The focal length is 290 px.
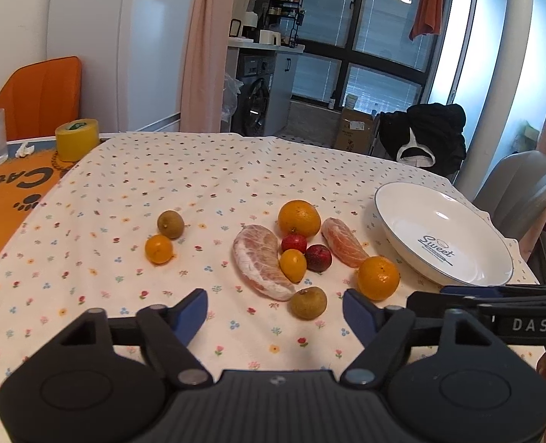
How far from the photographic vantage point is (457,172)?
1.192 meters

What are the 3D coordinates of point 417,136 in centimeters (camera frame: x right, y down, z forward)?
(63.6, -38.0, 110.1)

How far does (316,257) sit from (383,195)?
14.9 centimetres

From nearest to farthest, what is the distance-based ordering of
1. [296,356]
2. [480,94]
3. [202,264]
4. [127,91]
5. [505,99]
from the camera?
[296,356]
[202,264]
[127,91]
[505,99]
[480,94]

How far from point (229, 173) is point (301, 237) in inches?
6.59

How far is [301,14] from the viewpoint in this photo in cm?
218.5

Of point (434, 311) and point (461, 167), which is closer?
point (434, 311)

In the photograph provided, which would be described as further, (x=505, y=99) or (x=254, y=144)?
(x=505, y=99)

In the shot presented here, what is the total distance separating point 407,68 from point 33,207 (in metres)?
2.863

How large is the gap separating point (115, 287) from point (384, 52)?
112.68 inches

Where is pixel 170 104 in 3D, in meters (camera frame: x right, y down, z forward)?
(-0.417, -0.480, 1.040)

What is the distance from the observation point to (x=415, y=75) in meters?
2.190

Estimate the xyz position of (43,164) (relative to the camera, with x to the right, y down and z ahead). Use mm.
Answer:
(-383, -97, 354)

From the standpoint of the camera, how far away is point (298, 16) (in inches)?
86.08

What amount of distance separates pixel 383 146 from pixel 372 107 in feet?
5.357

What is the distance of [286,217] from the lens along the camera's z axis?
0.279 metres

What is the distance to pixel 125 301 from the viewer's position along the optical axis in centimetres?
19.7

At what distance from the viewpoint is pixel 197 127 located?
1.200m

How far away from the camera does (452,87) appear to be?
150.6cm

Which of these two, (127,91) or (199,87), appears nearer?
(127,91)

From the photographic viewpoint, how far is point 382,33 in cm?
211.4

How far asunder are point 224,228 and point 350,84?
272.3 cm

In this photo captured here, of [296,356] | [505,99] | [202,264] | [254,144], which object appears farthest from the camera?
[505,99]
